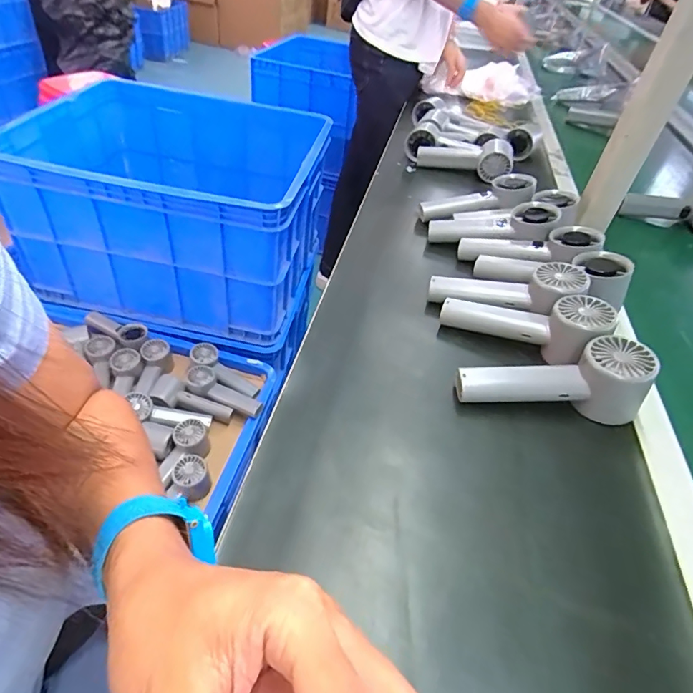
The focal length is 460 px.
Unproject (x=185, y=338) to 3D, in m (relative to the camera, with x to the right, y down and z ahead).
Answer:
(-0.356, -0.019, 1.015)

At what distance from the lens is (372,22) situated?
1059mm

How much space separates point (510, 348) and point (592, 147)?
92.2 centimetres

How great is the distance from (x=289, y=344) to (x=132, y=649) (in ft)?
3.52

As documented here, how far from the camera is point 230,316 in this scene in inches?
38.82

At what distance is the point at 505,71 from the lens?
1229 mm

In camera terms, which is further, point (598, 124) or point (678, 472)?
point (598, 124)

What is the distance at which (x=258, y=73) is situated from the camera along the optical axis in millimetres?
1503

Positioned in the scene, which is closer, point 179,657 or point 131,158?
point 179,657

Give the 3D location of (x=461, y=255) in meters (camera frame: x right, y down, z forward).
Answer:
(0.148, -0.119, 0.601)

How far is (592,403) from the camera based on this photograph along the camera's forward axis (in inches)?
16.52

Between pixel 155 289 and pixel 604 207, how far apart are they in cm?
81.8

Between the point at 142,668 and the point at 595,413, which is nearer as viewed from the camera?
the point at 142,668

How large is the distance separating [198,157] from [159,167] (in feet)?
0.43

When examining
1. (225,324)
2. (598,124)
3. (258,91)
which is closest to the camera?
(225,324)

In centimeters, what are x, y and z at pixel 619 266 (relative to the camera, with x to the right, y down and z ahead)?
(29.4, -8.7, 50.7)

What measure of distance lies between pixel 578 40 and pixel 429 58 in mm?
1284

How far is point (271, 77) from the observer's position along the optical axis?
4.946 ft

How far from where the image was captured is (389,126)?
3.826 ft

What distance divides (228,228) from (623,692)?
774 mm

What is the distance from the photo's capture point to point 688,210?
0.72 m

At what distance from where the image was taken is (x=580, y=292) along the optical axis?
463 mm

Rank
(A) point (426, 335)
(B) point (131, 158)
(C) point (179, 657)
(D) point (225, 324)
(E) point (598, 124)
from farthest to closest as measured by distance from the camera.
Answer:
(B) point (131, 158), (E) point (598, 124), (D) point (225, 324), (A) point (426, 335), (C) point (179, 657)
